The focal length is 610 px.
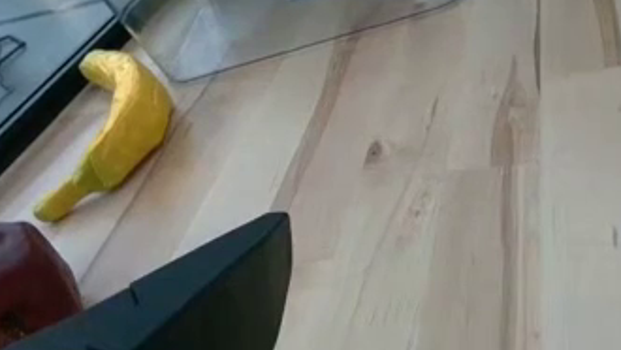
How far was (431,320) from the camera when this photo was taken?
22.3 centimetres

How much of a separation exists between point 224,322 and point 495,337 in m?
0.148

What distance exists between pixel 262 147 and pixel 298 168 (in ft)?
0.124

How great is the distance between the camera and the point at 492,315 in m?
0.214

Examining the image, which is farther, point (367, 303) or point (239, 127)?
point (239, 127)

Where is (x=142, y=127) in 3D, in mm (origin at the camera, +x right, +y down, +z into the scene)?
(-98, -29, 387)

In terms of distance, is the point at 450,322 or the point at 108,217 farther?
the point at 108,217

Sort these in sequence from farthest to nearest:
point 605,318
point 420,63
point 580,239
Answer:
point 420,63 → point 580,239 → point 605,318

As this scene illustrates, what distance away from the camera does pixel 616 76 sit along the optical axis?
27.7 cm

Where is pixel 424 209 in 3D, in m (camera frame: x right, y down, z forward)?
(0.050, 0.015, 0.265)

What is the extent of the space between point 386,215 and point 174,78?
24.7 centimetres

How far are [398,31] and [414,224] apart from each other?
0.588 ft

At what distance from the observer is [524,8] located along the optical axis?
0.356 metres

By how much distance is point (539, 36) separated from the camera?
0.327 meters

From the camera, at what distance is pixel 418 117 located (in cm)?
31.6

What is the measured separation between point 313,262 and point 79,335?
0.204m

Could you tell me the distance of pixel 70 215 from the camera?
37.9cm

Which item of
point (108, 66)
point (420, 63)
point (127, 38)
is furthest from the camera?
point (127, 38)

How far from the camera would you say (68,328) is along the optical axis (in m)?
0.071

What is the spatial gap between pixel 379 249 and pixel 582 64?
0.145 m

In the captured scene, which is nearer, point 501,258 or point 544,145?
point 501,258

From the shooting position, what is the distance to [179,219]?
0.334 m

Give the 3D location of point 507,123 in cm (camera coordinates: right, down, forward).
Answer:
(9.6, -2.5, 28.5)
